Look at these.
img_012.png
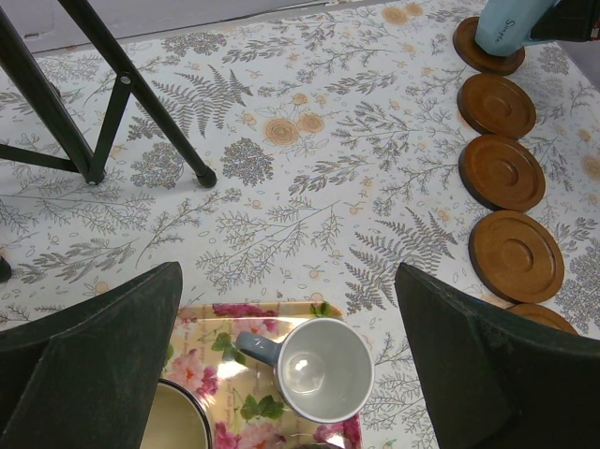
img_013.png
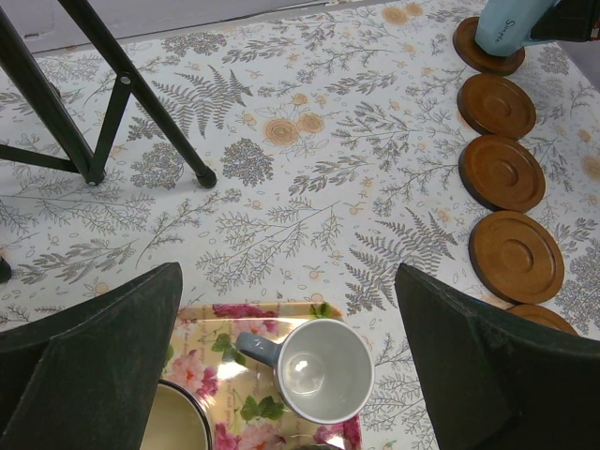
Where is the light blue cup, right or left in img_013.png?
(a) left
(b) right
(b) right
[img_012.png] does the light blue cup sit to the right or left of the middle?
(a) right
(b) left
(a) right
